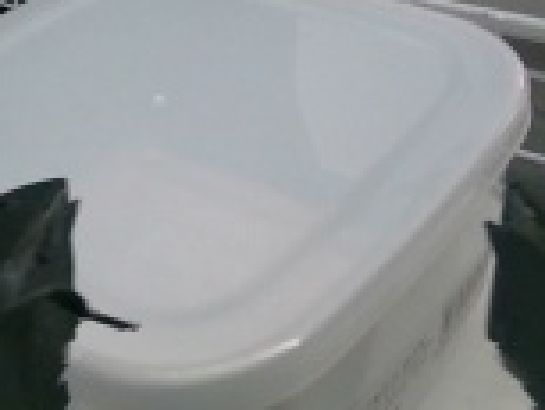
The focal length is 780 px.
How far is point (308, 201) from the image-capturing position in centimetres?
13.1

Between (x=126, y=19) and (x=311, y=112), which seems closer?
(x=311, y=112)

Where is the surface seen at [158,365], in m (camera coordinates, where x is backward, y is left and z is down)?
(-0.106, 0.016, 0.022)

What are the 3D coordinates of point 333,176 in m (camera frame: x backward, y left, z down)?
(-0.135, -0.010, -0.005)

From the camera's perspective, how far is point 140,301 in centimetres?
11.6

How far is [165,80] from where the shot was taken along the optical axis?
0.538ft

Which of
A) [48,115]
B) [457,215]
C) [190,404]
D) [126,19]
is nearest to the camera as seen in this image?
[190,404]

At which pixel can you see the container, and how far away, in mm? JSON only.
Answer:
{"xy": [215, 176], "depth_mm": 138}

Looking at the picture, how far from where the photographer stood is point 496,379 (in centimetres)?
17.5

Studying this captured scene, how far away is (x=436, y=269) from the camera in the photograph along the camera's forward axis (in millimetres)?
140

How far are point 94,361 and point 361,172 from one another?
57 mm

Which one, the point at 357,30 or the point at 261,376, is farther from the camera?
the point at 357,30

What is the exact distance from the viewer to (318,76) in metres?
0.160

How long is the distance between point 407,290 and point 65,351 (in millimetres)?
56

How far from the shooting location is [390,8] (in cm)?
17.6

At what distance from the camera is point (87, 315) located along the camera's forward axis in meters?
0.102

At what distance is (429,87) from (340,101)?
0.057 feet
